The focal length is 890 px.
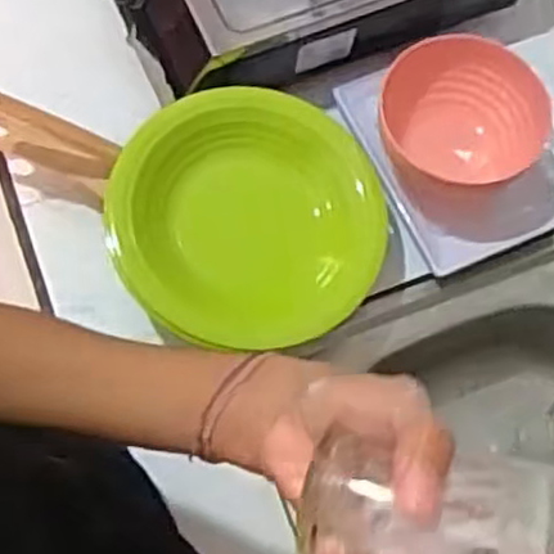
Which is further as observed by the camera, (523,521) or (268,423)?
(268,423)

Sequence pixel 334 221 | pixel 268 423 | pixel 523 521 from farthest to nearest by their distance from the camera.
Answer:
1. pixel 334 221
2. pixel 268 423
3. pixel 523 521

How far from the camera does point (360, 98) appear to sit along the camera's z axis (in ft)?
2.751

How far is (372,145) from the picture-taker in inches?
33.31

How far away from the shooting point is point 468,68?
0.795m

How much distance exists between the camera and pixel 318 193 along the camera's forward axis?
74.0 centimetres

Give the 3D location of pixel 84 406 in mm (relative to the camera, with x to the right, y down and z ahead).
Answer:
(-99, 67, 460)

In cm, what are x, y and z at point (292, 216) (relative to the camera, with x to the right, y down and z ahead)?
(1.3, -5.1, 74.4)

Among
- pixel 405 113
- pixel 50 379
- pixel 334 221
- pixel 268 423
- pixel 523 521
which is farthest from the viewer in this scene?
pixel 405 113

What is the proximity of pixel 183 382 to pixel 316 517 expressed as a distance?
0.117 meters

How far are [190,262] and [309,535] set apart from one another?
1.397ft

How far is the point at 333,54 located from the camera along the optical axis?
2.745 feet

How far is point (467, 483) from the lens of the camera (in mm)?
342

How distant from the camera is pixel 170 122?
757 millimetres

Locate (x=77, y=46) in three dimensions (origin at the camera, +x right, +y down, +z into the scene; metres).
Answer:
(-0.210, -0.242, 0.917)

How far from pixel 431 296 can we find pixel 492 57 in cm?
21.9

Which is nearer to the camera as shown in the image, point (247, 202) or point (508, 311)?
point (247, 202)

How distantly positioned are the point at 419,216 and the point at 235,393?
42.4cm

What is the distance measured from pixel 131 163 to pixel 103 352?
318 mm

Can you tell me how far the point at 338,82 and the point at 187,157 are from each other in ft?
0.631

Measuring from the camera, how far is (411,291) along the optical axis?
80.8 centimetres

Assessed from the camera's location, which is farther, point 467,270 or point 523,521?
point 467,270

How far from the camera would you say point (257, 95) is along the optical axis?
2.496ft
